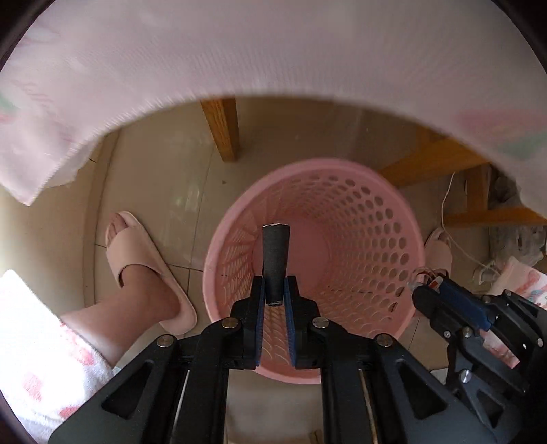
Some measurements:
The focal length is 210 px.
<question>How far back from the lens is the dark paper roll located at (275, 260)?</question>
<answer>~13.0 centimetres</answer>
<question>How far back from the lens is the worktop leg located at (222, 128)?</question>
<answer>~25.7 centimetres</answer>
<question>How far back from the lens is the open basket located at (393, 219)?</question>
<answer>~22.3 centimetres</answer>
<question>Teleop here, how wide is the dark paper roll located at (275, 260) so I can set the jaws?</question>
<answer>~1.5 centimetres</answer>
